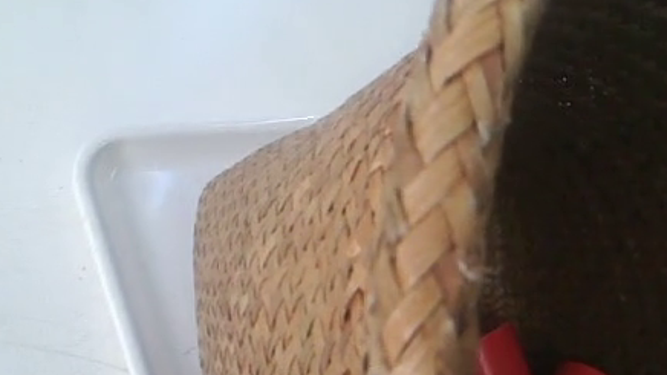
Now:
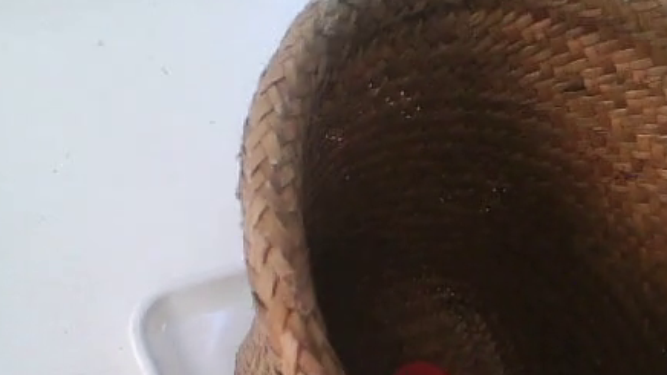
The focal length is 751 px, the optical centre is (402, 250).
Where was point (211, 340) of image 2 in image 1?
[163, 199]
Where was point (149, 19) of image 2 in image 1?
out of view
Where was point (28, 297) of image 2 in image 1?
out of view
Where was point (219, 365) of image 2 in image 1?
[169, 226]
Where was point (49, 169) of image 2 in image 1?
out of view
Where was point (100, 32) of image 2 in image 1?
out of view
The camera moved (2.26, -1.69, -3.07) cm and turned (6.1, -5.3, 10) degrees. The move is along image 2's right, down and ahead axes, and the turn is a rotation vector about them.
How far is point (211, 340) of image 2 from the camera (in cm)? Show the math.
Same point in image 1: (163, 199)
Lens distortion: small
Corrected for the turn = (163, 199) rotated by (-6.1, 5.3, -10) degrees = (239, 314)
Parallax in x = 239 - 211 = 28 px
Pixels from centre = 239 - 402 = -163 px
Depth = (focal length · move right - pixels from centre · move ahead) / parallax = (751 · 2.26 - (-163) · (-3.07)) / 28 = (1697.26 - 500.41) / 28 = 1196.85 / 28 = 42.7 cm
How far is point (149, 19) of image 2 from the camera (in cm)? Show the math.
Same point in image 1: out of view, so can't triangulate
Depth ≈ 56.6 cm
